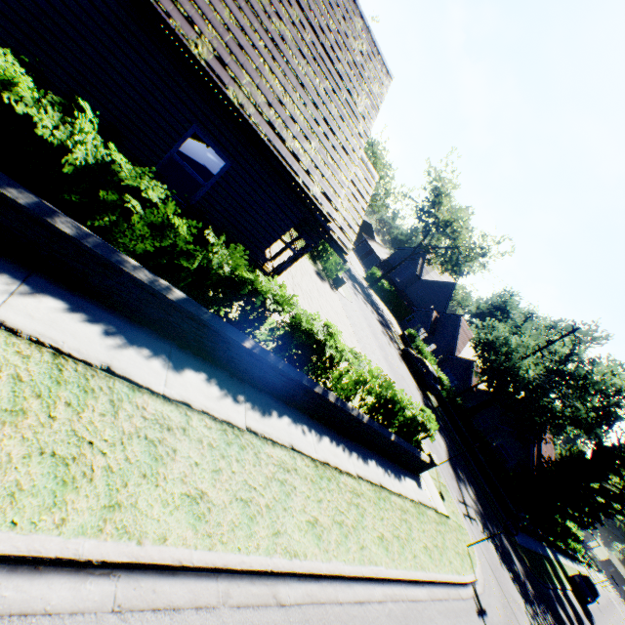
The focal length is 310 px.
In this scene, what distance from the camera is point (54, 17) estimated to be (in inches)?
202

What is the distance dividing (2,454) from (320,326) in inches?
234

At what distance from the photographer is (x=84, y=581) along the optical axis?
2.99 m

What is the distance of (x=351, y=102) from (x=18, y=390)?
9.90 metres

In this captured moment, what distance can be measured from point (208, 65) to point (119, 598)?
784 centimetres

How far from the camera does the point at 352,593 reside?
5730 mm

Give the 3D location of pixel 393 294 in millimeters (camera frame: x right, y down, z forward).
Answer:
(12576, -2820, 48781)

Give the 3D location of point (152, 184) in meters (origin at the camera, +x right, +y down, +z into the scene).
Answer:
(-2.53, -2.03, 4.95)

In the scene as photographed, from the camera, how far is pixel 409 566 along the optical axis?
766 cm

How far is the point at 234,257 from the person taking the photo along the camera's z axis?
6.02 meters

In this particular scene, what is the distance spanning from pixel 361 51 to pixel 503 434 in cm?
3597

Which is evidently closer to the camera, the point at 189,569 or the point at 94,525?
the point at 94,525

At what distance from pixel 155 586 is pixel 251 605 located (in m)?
1.45

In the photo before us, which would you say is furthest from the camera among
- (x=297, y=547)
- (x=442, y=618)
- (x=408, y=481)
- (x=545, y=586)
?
(x=545, y=586)

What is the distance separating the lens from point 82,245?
451 centimetres

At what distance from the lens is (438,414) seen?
84.0ft

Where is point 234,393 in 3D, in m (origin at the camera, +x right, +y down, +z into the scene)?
(-1.57, 1.62, 6.30)

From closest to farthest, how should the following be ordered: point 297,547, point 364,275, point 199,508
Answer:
point 199,508
point 297,547
point 364,275

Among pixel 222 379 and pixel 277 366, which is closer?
pixel 222 379

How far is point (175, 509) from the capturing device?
3959 mm

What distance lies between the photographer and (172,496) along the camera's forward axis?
403 centimetres

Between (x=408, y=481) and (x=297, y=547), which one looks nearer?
(x=297, y=547)

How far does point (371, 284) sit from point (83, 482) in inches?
1765
